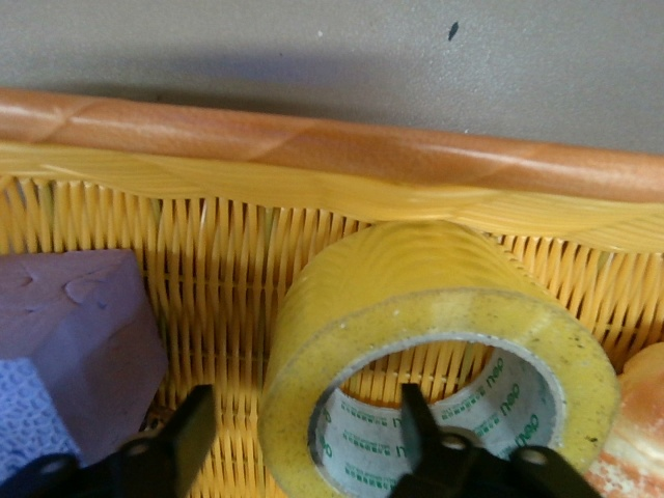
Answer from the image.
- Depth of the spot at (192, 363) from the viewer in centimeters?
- 18.0 centimetres
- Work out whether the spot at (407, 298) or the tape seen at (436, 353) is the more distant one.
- the tape seen at (436, 353)
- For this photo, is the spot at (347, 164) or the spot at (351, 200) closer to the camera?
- the spot at (347, 164)
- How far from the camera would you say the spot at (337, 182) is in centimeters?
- 9.4 centimetres
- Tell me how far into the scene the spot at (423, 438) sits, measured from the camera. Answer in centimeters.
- 11.7 centimetres
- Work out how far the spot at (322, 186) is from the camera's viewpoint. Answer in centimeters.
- 10.2 centimetres
